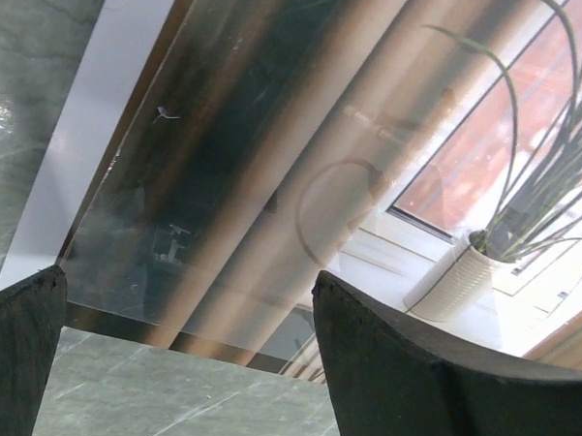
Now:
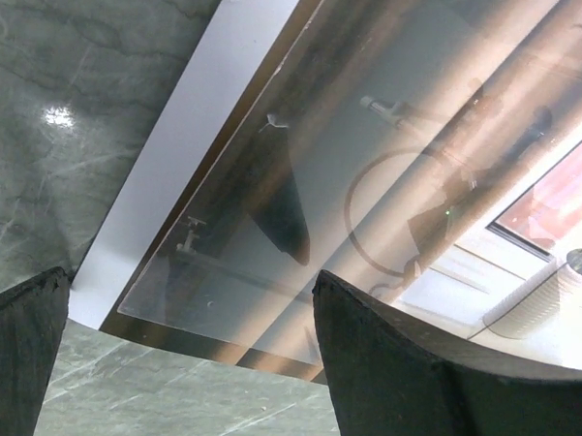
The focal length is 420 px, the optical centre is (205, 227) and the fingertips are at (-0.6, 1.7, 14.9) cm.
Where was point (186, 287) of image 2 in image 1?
[110, 271]
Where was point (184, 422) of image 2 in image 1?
[132, 412]
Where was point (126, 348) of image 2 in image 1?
[65, 334]
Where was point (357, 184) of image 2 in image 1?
[255, 173]
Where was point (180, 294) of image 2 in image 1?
[105, 277]
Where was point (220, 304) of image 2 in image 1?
[143, 287]
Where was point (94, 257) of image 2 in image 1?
[18, 243]
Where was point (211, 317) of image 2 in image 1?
[136, 300]
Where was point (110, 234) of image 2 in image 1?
[31, 222]
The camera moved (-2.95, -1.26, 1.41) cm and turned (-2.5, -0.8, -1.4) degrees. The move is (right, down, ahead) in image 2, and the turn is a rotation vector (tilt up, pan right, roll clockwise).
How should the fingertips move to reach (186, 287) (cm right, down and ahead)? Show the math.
Same point in image 1: (110, 271)
Lens distortion: small
With the camera's turn undone = (110, 271) rotated by (2.5, 0.8, 1.4) degrees = (116, 250)
Parallax in x = 116 − 186 = -70 px
Pixels from centre = 116 − 205 = -89 px
Depth = (focal length × move right − pixels from centre × move ahead) ÷ parallax = (420 × (-2.95) − (-89) × 1.41) ÷ (-70) = (-1239 − (-125.49)) ÷ (-70) = -1113.51 ÷ (-70) = 15.9 cm
Right of the camera = (x − centre x) × depth ÷ focal length = (186 − 205) × 15.9 ÷ 420 = -0.7 cm
Down from the camera = (y − centre y) × depth ÷ focal length = (287 − 227) × 15.9 ÷ 420 = 2.3 cm
Offset = (right, down, depth) − fingertips = (-0.7, 2.3, 15.9) − (-0.6, 1.7, 14.9) = (-0.1, 0.6, 1.0) cm
Would closing now pinch that exact spot? maybe
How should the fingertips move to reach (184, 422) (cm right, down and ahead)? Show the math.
Same point in image 1: (132, 412)
Lens distortion: small
With the camera's turn undone = (132, 412) rotated by (2.5, 0.8, 1.4) degrees = (135, 388)
Parallax in x = 135 − 184 = -49 px
Pixels from centre = 135 − 205 = -70 px
Depth = (focal length × move right − pixels from centre × move ahead) ÷ parallax = (420 × (-2.95) − (-70) × 1.41) ÷ (-49) = (-1239 − (-98.7)) ÷ (-49) = -1140.3 ÷ (-49) = 23.3 cm
Right of the camera = (x − centre x) × depth ÷ focal length = (184 − 205) × 23.3 ÷ 420 = -1.2 cm
Down from the camera = (y − centre y) × depth ÷ focal length = (422 − 227) × 23.3 ÷ 420 = 10.8 cm
Offset = (right, down, depth) − fingertips = (-1.2, 10.8, 23.3) − (-0.6, 1.7, 14.9) = (-0.6, 9.1, 8.4) cm
Would closing now pinch that exact spot? no
